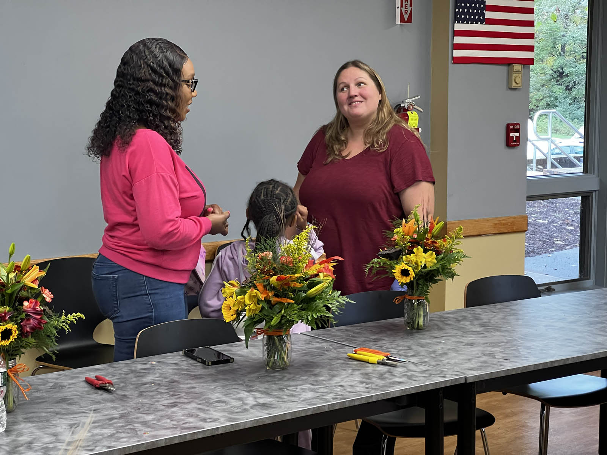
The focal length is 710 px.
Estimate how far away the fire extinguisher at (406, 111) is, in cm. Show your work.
Edge pixels: (418, 95), (418, 132)
Actual span ≈ 25.1 cm
Apparent span = 132 - 95 = 37 px
Distance = focal length × actual span / apparent span = 710 × 25.1 / 37 = 481.6 cm
